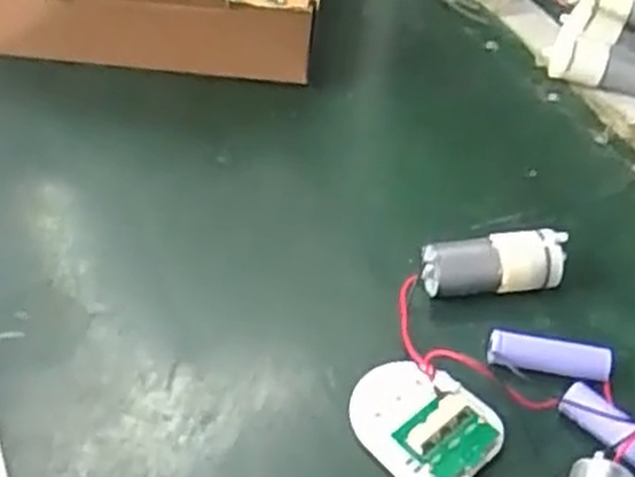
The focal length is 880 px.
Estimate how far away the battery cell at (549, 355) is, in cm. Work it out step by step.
Opposite edges: (487, 346), (611, 366)
True size ≈ 5.4 cm
Apparent size = √((611 - 487)² + (366 - 346)²) = 126 px
Depth = focal length · true size / apparent size = 880 · 5.4 / 126 = 37.7 cm
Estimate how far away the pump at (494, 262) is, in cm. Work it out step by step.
Opposite edges: (420, 271), (567, 257)
True size ≈ 6.7 cm
Apparent size = √((567 - 420)² + (271 - 257)²) = 148 px
Depth = focal length · true size / apparent size = 880 · 6.7 / 148 = 39.8 cm
